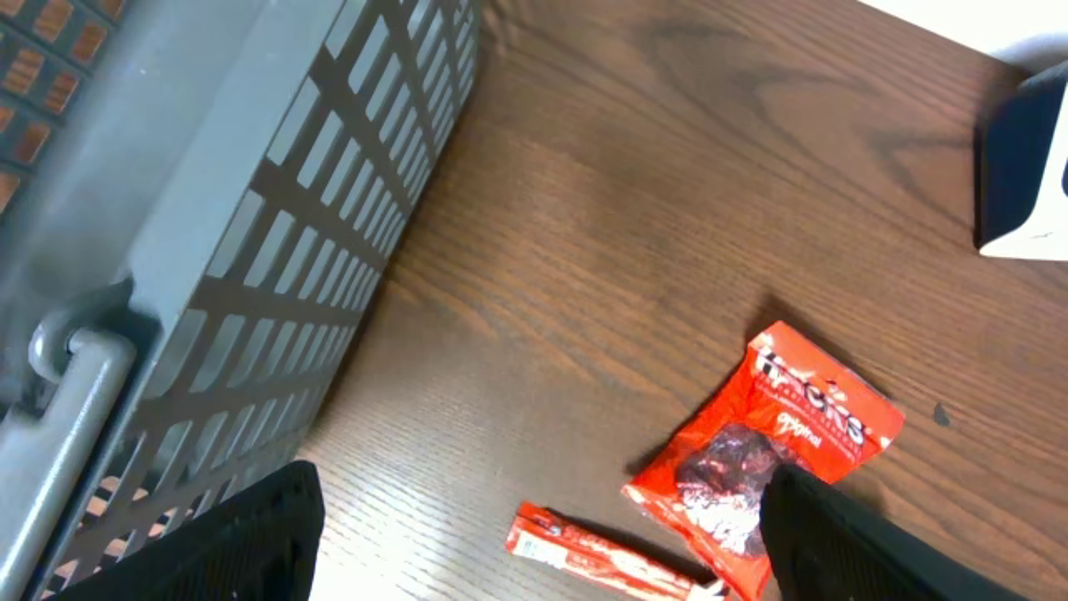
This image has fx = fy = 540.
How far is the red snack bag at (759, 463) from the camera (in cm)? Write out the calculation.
Physical size ≈ 15.4 cm
Edge pixels: (689, 544), (844, 367)
Apparent size = sqrt((844 - 689)^2 + (544 - 367)^2) = 235 px
Distance = focal length * physical size / apparent size = 540 * 15.4 / 235 = 35.4 cm
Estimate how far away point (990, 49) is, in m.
0.410
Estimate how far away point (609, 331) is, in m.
0.383
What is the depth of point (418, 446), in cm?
37.1
